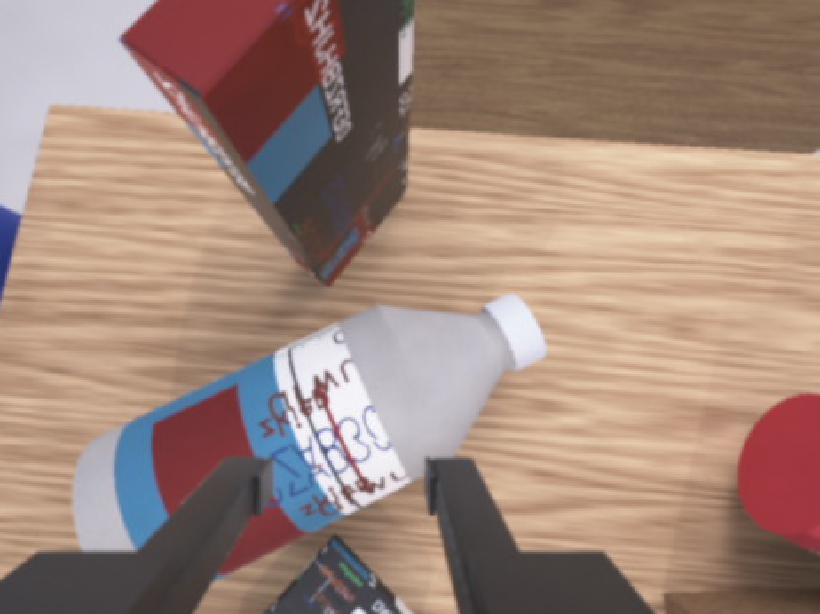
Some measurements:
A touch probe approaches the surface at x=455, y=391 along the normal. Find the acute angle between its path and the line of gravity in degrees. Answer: 39
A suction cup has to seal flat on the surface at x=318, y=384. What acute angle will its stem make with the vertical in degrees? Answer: 22
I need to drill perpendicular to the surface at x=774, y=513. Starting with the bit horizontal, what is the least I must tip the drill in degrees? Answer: 0
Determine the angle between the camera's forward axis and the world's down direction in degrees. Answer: 10
